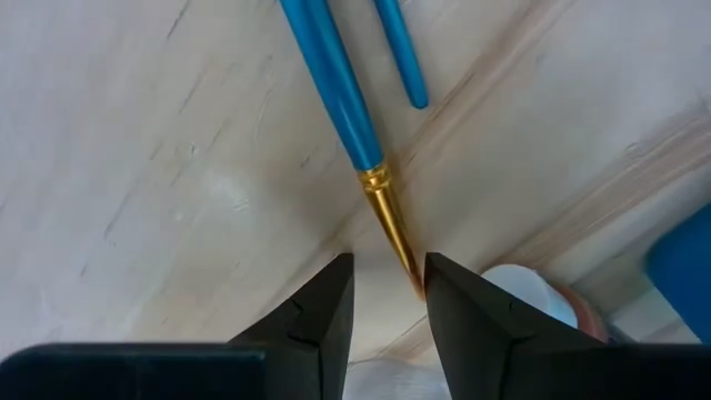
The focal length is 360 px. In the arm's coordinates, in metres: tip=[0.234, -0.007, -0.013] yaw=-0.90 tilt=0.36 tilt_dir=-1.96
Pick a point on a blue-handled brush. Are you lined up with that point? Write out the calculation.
Blue-handled brush: pixel (344, 107)
Spot straight below the gripper: (390, 263)
Error right in the image ≈ -0.014 m
Error up in the image ≈ 0.053 m
Image right, in the arm's axes = (cos(yaw), sin(yaw)) = (cos(-0.90), sin(-0.90)) = (0.622, -0.783)
Image up, in the arm's axes = (-sin(yaw), cos(yaw)) = (0.783, 0.622)
Move = error right * image right + error up * image up = -0.014 * (0.622, -0.783) + 0.053 * (0.783, 0.622) = (0.033, 0.044) m
Goal = tip + move = (0.234, -0.007) + (0.033, 0.044) = (0.267, 0.037) m
Distance to move = sqrt(0.033^2 + 0.044^2) = 0.055 m
Lined up (within 0.02 m)? 0.055 >= 0.02, so no
